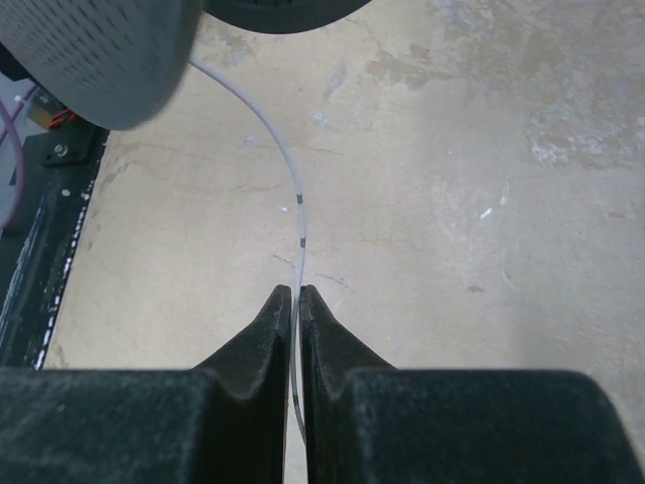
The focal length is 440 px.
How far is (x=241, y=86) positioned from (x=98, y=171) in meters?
0.179

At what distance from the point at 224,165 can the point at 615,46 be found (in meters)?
0.312

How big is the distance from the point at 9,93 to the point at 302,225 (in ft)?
1.599

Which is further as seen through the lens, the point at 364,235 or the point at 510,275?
the point at 364,235

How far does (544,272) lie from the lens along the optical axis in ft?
0.909

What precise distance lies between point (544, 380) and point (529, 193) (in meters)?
0.292

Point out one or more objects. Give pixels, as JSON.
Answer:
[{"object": "thin translucent cable", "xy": [289, 161]}, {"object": "perforated flange", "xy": [96, 50]}]

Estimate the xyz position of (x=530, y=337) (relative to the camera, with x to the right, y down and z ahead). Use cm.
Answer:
(12.4, 5.7, 26.6)

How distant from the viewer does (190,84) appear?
0.452m

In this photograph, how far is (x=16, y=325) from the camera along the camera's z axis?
406 millimetres

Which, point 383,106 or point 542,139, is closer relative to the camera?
point 542,139

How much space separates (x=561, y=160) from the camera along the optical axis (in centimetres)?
29.8

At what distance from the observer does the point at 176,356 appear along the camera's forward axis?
340mm

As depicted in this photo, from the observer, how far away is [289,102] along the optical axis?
0.397m

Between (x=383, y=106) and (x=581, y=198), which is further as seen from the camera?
(x=383, y=106)

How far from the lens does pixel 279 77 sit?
41.2 cm

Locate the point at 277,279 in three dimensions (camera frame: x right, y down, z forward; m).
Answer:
(-0.035, 0.029, 0.335)

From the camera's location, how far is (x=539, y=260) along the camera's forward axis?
0.920 feet
